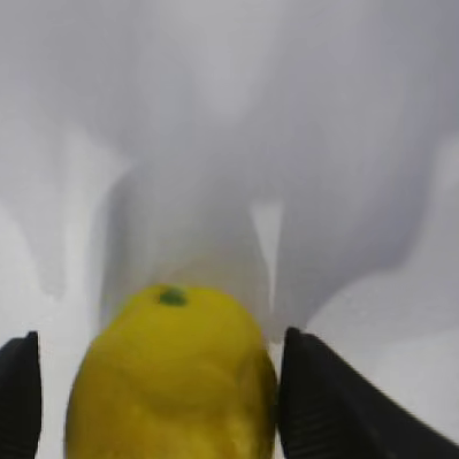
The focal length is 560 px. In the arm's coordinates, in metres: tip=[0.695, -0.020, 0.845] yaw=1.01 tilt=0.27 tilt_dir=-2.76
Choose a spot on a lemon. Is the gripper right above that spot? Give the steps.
Lemon: pixel (171, 427)
Where the gripper would land: (157, 373)
Gap right in the picture ~ 0.008 m
Gap up in the picture ~ 0.001 m
Picture right, in the arm's axes = (cos(yaw), sin(yaw)) = (cos(1.01), sin(1.01)) = (0.532, 0.847)
Picture up, in the arm's axes = (-sin(yaw), cos(yaw)) = (-0.847, 0.532)
Move = gap right * picture right + gap up * picture up = 0.008 * (0.532, 0.847) + 0.001 * (-0.847, 0.532) = (0.003, 0.007) m
New position = tip + move = (0.695, -0.020) + (0.003, 0.007) = (0.698, -0.013) m
Distance to move = sqrt(0.003**2 + 0.007**2) = 0.008 m
Lined up (within 0.02 m)? 0.008 < 0.02, so yes
